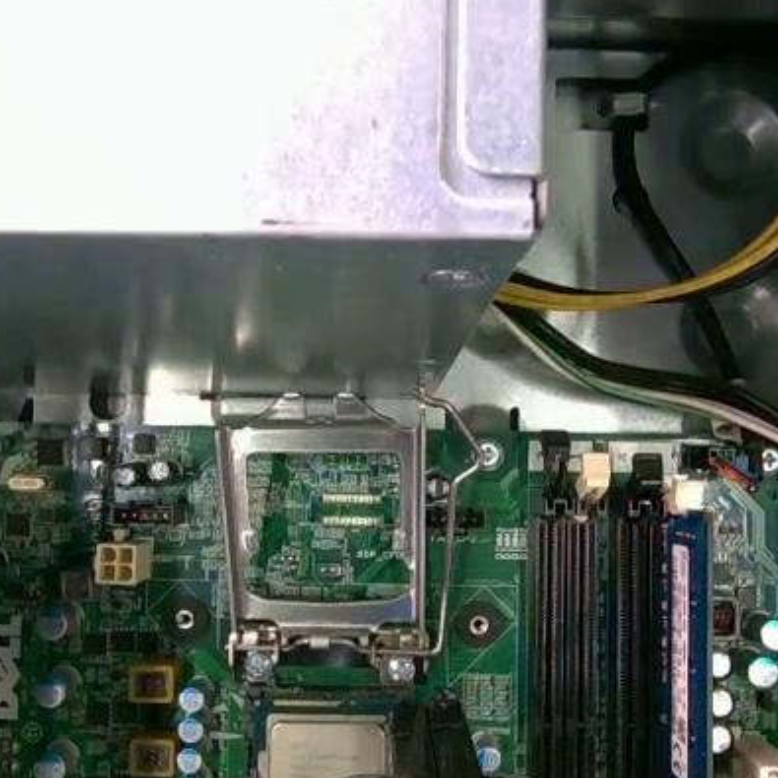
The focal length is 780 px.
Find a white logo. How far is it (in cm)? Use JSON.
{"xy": [4, 650], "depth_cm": 20.0}
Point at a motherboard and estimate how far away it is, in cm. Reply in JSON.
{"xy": [75, 690], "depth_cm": 19.9}
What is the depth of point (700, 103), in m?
0.22
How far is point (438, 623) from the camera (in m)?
0.20
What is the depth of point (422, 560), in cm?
18.4
